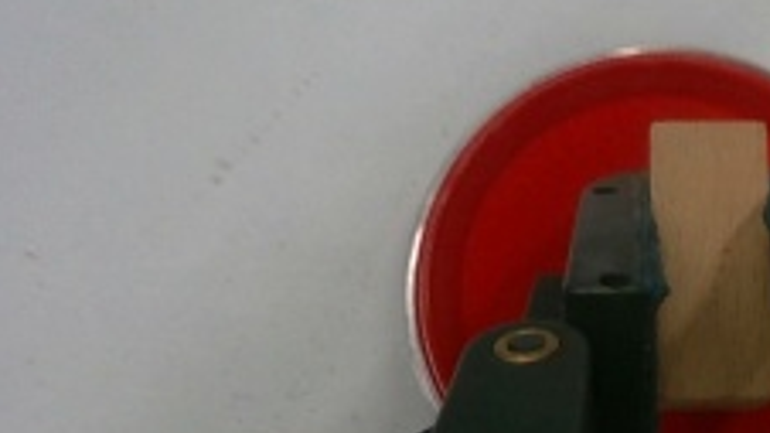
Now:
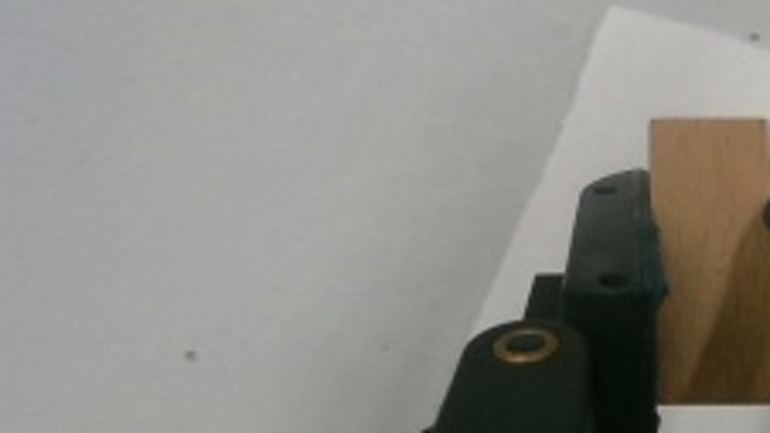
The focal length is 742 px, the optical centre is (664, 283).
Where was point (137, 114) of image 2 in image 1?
out of view
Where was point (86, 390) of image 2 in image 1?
out of view
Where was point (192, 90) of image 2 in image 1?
out of view
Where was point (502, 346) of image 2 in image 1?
on the gripper
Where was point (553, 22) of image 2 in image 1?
out of view
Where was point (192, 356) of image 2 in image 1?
out of view
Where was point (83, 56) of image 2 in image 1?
out of view
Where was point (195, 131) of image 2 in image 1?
out of view
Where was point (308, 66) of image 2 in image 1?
out of view
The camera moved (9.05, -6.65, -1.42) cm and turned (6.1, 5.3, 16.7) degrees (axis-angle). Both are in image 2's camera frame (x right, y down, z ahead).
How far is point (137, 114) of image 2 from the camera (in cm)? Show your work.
Same point in image 1: out of view, so can't triangulate
Depth by eye ≈ 18.0 cm
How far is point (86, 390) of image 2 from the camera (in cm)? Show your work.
Same point in image 1: out of view, so can't triangulate
Depth by eye ≈ 16.1 cm
